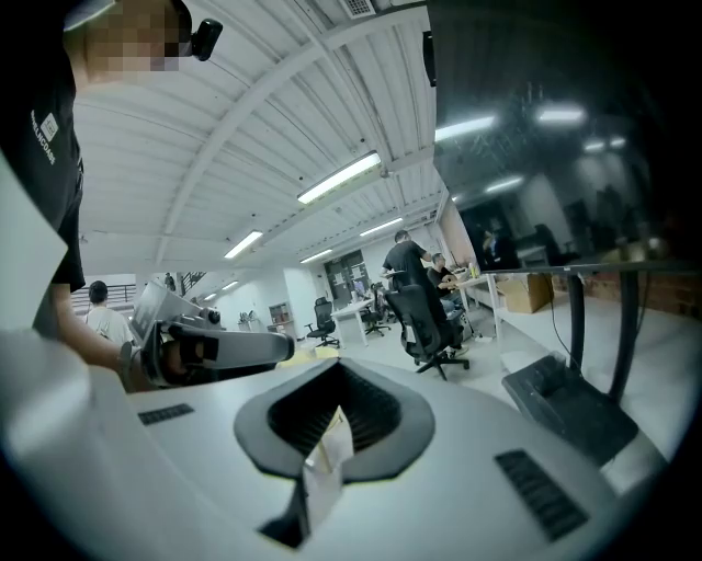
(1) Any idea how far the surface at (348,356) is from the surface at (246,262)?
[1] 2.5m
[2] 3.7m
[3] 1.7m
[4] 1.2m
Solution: 2
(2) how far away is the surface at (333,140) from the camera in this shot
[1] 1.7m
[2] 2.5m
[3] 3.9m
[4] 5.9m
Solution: 1
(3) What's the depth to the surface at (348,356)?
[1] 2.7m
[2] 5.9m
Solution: 1
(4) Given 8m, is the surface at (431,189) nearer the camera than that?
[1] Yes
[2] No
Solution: 1
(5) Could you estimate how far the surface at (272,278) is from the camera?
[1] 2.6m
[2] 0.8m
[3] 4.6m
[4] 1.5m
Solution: 3
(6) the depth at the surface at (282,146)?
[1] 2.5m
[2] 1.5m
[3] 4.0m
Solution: 2
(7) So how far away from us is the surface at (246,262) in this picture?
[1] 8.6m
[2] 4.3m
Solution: 2
